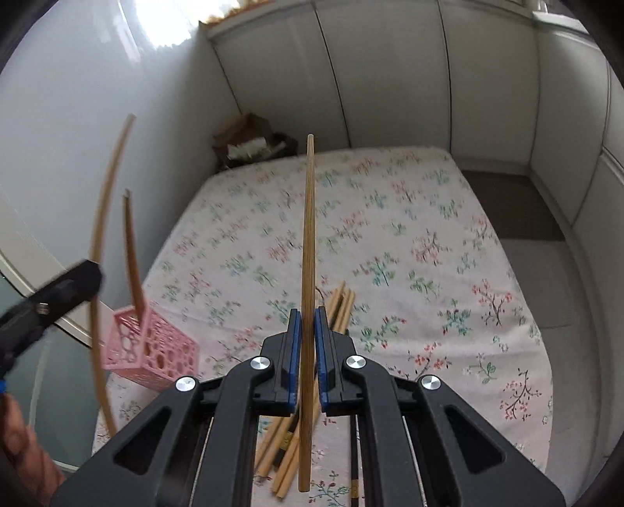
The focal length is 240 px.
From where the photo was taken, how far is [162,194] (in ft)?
1.750

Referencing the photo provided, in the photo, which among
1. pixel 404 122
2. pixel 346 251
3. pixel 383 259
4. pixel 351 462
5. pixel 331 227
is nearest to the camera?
pixel 351 462

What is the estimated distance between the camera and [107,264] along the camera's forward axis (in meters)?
0.386

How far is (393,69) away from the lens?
0.563m

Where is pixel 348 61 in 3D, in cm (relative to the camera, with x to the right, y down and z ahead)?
(13.3, -64.4, 57.8)

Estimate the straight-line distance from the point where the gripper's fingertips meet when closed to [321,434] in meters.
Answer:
0.137

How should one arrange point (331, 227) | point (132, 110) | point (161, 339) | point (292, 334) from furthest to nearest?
1. point (132, 110)
2. point (331, 227)
3. point (161, 339)
4. point (292, 334)

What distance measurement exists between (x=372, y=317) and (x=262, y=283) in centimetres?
14.9

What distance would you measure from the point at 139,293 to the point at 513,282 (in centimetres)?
41.7

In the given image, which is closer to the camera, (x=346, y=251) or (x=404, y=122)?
(x=346, y=251)

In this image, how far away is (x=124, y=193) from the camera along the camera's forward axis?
41.8 cm

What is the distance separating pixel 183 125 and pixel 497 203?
3.558 feet

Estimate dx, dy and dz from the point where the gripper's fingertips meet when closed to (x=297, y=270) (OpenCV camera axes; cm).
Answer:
(-1.4, -2.2, 18.4)

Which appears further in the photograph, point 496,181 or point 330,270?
point 496,181

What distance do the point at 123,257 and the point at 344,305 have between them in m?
0.493

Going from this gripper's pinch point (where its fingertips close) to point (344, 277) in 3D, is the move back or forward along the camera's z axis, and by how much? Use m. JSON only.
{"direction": "forward", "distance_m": 0.158}

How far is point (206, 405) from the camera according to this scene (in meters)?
0.062

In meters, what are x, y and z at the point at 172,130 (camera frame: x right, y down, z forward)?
(-0.378, -0.360, 0.528)

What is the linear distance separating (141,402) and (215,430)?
31.3 centimetres

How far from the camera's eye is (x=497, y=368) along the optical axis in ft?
0.534

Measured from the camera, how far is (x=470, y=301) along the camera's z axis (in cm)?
21.9

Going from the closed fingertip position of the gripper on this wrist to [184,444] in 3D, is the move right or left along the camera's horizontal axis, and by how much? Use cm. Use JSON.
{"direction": "left", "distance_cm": 3.4}

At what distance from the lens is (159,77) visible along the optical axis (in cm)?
42.5

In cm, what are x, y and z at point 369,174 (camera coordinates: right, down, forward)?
(10.9, -14.8, 39.7)

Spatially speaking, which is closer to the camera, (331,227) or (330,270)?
(330,270)

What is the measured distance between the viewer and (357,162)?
0.426m

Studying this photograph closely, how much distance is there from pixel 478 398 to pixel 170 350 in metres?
0.317
